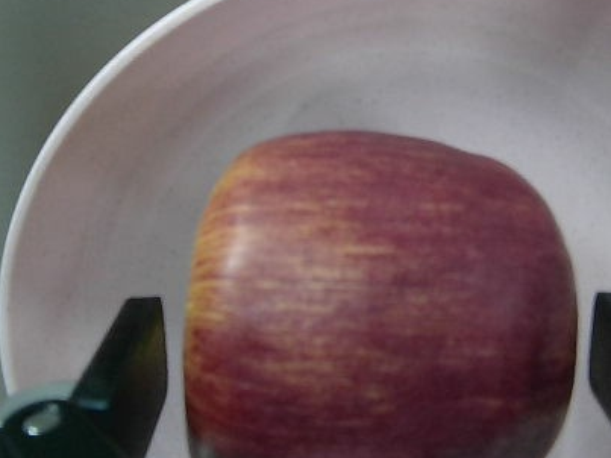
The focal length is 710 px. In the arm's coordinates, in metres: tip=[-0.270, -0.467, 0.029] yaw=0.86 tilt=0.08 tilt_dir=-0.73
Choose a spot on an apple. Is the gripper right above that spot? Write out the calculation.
Apple: pixel (381, 322)
Spot straight below the gripper: (375, 316)
Error right in the picture ≈ -0.001 m
Error up in the picture ≈ 0.026 m
Picture right, in the arm's axes = (cos(yaw), sin(yaw)) = (cos(0.86), sin(0.86)) = (0.652, 0.758)
Picture up, in the arm's axes = (-sin(yaw), cos(yaw)) = (-0.758, 0.652)
Move = error right * picture right + error up * picture up = -0.001 * (0.652, 0.758) + 0.026 * (-0.758, 0.652) = (-0.020, 0.016) m
Target = tip + move = (-0.270, -0.467) + (-0.020, 0.016) = (-0.290, -0.451) m
Distance to move = sqrt((-0.020)^2 + 0.016^2) = 0.026 m
Lined up (within 0.02 m)? 0.026 >= 0.02, so no
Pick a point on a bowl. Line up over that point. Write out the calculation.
Bowl: pixel (526, 55)
Spot straight below the gripper: (375, 316)
Error right in the picture ≈ 0.035 m
Error up in the picture ≈ 0.056 m
Picture right, in the arm's axes = (cos(yaw), sin(yaw)) = (cos(0.86), sin(0.86)) = (0.652, 0.758)
Picture up, in the arm's axes = (-sin(yaw), cos(yaw)) = (-0.758, 0.652)
Move = error right * picture right + error up * picture up = 0.035 * (0.652, 0.758) + 0.056 * (-0.758, 0.652) = (-0.020, 0.063) m
Target = tip + move = (-0.270, -0.467) + (-0.020, 0.063) = (-0.290, -0.404) m
Distance to move = sqrt((-0.020)^2 + 0.063^2) = 0.066 m
Lined up before the move (within 0.02 m)? 0.066 >= 0.02, so no
